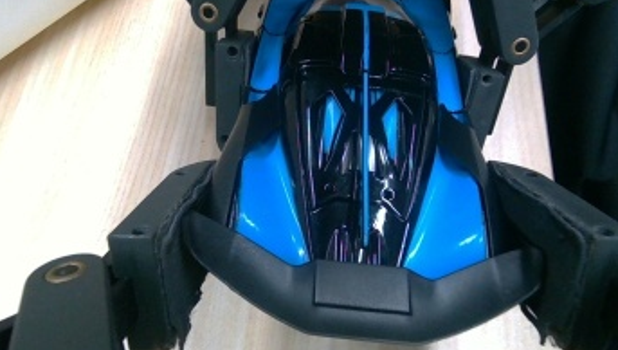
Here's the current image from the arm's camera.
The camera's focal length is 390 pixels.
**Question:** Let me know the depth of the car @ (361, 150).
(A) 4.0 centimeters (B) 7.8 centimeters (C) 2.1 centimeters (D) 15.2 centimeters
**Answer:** (B)

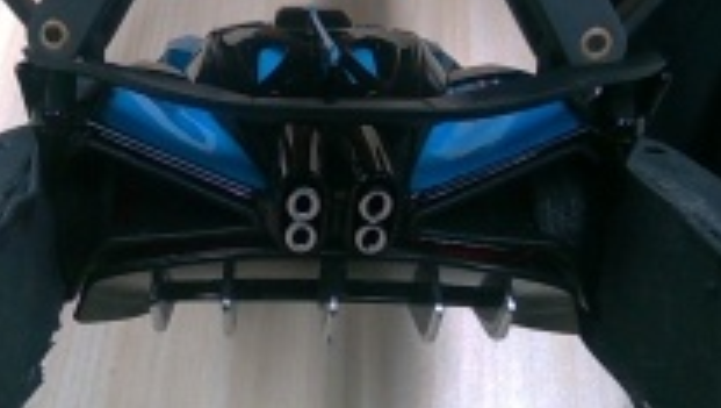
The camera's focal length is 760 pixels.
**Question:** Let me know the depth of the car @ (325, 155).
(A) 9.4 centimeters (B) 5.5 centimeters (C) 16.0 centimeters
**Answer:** (A)

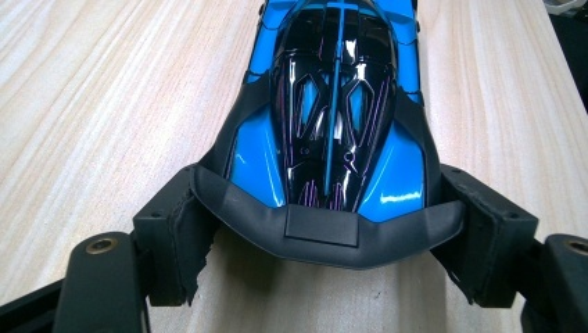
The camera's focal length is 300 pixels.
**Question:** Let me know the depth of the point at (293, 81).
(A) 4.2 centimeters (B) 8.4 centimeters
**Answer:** (B)

